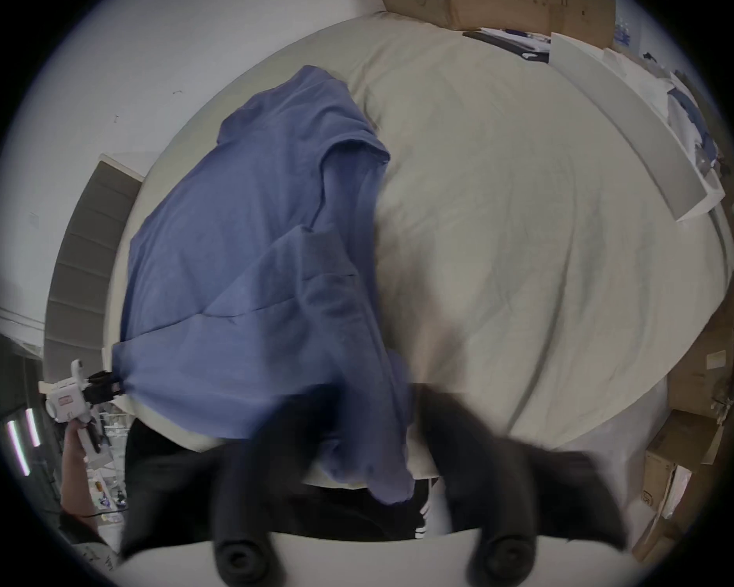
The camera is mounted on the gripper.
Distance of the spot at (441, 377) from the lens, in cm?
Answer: Close to 11.5 centimetres.
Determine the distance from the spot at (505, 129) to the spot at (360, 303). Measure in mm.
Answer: Straight line: 186 millimetres.
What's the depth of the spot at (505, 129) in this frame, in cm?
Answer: Close to 12.6 centimetres.
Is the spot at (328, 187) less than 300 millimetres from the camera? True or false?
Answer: True
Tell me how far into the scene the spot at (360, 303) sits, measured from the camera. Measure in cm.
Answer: The camera is 13.8 centimetres from the spot at (360, 303).
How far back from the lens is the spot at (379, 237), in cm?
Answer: The camera is 14.4 centimetres from the spot at (379, 237).
